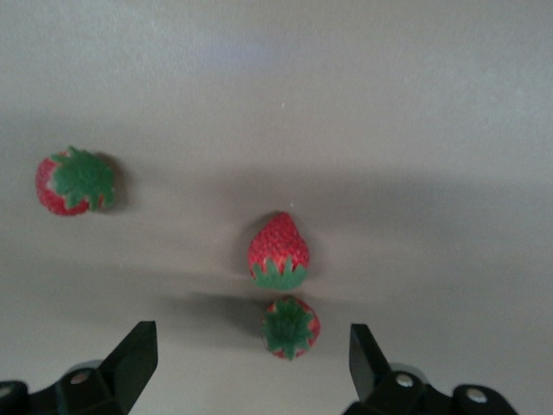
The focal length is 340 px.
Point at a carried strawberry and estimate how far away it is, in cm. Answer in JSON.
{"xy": [290, 324], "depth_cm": 17.4}
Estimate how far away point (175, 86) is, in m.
0.158
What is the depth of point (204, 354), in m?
0.197
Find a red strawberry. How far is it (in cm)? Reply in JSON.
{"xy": [277, 252], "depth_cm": 16.4}
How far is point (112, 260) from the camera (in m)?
0.180
